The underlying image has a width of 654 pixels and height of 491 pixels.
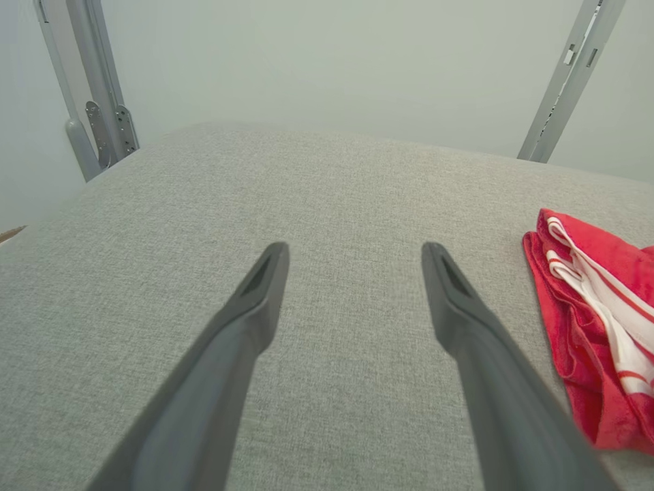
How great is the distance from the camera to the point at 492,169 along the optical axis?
40.2cm

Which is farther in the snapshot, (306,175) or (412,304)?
(306,175)

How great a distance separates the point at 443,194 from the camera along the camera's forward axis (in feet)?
1.09

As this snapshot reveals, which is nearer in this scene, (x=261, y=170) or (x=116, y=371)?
(x=116, y=371)

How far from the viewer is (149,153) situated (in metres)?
0.40

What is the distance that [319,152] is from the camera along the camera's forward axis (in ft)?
1.31

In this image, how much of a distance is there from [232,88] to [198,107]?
10.5 cm

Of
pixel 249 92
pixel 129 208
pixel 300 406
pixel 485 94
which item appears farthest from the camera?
pixel 249 92

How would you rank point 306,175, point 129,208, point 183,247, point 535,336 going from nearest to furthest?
point 535,336, point 183,247, point 129,208, point 306,175

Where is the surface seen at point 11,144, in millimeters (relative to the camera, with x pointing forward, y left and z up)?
(578, 551, 176)

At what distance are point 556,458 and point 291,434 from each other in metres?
0.15

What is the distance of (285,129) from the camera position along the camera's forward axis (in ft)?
1.52

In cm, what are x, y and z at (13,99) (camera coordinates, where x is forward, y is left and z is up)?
(56.9, 54.4, 25.2)

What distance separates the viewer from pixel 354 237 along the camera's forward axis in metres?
0.27

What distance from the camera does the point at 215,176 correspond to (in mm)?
341

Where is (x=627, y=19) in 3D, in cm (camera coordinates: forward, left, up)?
(56.3, -57.4, 43.2)

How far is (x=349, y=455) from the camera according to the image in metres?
0.17

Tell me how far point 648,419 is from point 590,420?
2.7 centimetres

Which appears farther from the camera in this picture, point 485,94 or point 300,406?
point 485,94

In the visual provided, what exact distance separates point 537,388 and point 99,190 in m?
0.38

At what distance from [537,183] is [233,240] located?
1.146 ft

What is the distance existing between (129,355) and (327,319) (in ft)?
0.38

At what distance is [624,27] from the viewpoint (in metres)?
0.57
